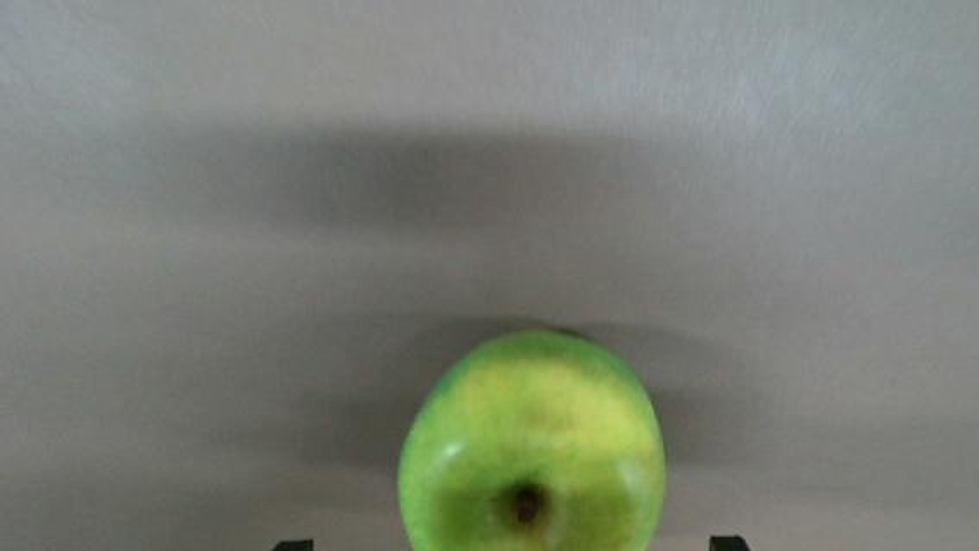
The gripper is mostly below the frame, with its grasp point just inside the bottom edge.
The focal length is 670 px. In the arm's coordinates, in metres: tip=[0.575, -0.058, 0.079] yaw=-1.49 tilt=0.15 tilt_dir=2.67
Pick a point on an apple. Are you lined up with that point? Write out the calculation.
Apple: at (530, 460)
Where the gripper would land: (521, 512)
Error right in the picture: about 0.002 m
Error up in the picture: about 0.015 m
Picture right, in the arm's axes = (cos(yaw), sin(yaw)) = (cos(-1.49), sin(-1.49)) = (0.081, -0.997)
Picture up, in the arm's axes = (-sin(yaw), cos(yaw)) = (0.997, 0.081)
Move = error right * picture right + error up * picture up = 0.002 * (0.081, -0.997) + 0.015 * (0.997, 0.081) = (0.015, -0.001) m
New position = tip + move = (0.575, -0.058) + (0.015, -0.001) = (0.590, -0.059) m
Distance to move = sqrt(0.015^2 + (-0.001)^2) = 0.015 m
Lined up (within 0.02 m)? 0.015 < 0.02, so yes
